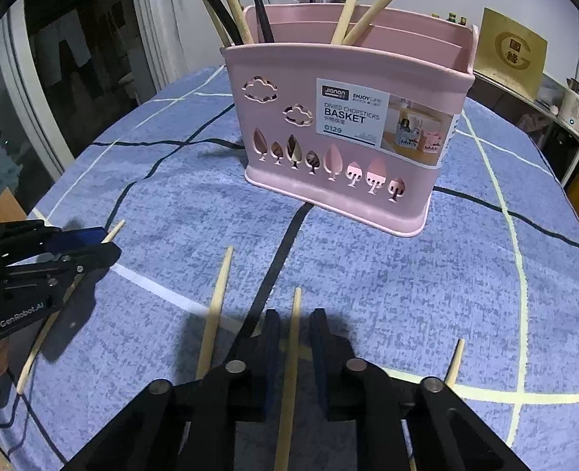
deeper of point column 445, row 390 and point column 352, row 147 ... point column 352, row 147
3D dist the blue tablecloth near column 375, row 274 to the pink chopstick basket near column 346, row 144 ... 7.6 centimeters
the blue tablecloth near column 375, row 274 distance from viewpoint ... 13.6 centimeters
